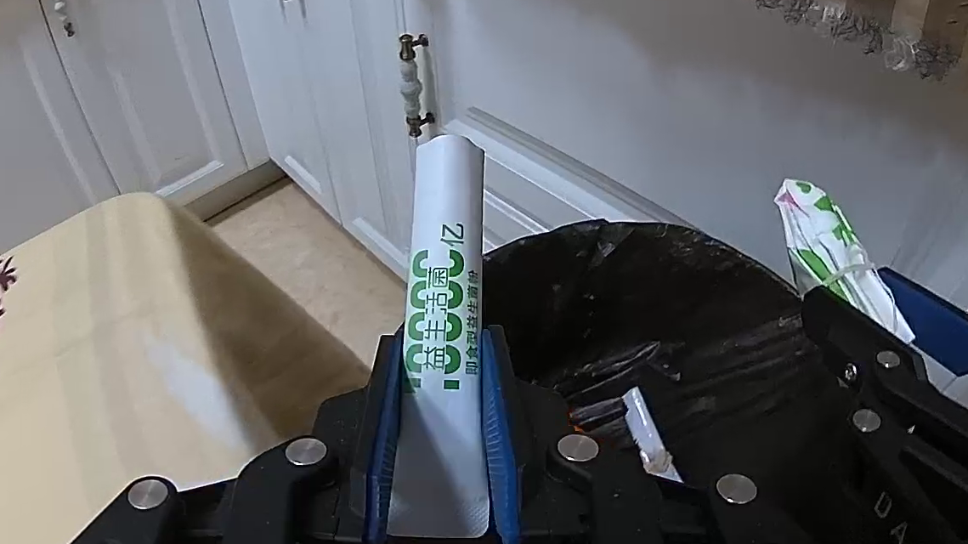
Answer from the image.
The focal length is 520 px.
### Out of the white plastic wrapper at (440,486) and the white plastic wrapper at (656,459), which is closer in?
white plastic wrapper at (440,486)

